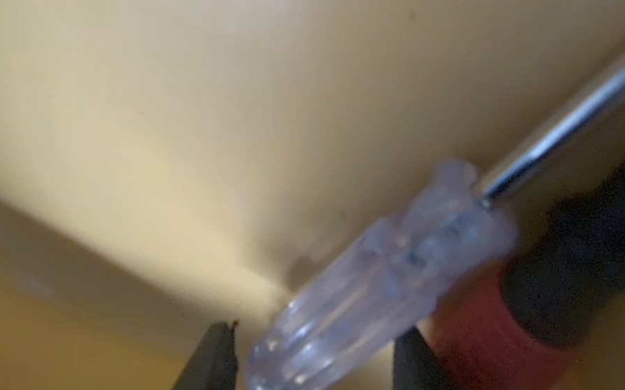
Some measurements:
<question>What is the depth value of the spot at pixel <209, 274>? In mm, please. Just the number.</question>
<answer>122</answer>
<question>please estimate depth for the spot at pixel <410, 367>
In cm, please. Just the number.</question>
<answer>8.8</answer>
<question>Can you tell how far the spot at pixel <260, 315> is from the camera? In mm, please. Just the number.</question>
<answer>126</answer>
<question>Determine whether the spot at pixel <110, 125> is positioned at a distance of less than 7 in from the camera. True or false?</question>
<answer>true</answer>
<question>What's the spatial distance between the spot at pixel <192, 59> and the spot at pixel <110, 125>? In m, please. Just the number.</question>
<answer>0.025</answer>
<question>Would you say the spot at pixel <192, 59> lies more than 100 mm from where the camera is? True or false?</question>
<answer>false</answer>
